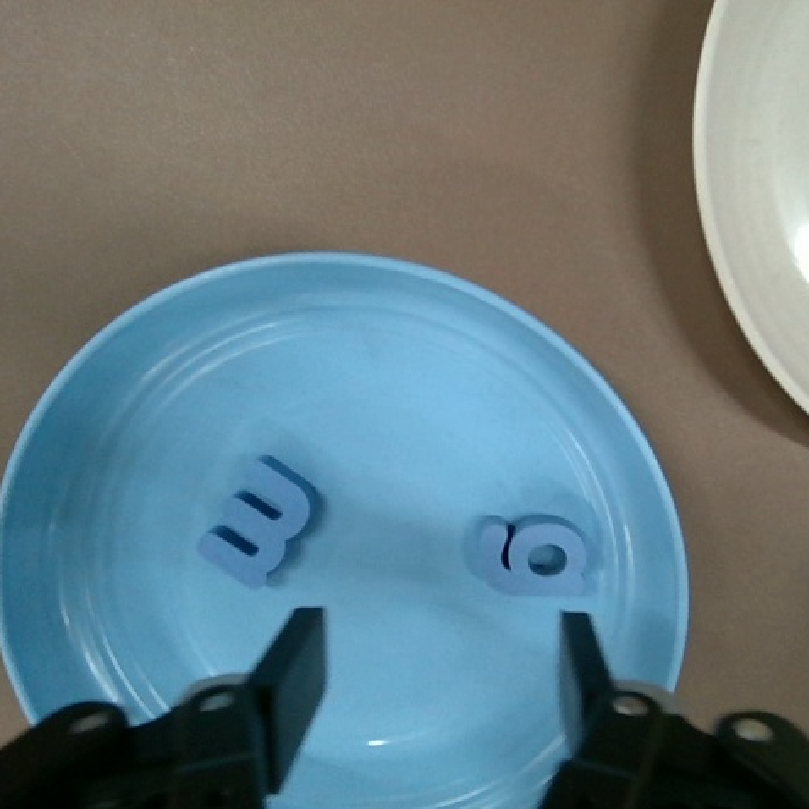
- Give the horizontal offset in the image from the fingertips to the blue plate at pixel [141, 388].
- The arm's lateral step to align the jaws with the blue plate at pixel [141, 388] is 8.9 cm to the left.
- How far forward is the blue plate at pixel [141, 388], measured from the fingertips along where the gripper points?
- The approach depth from the fingertips to the blue plate at pixel [141, 388] is about 3.1 cm.
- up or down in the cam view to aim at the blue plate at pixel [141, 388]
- Per the wrist feed, pointing the jaws at the blue plate at pixel [141, 388] needs a move up.
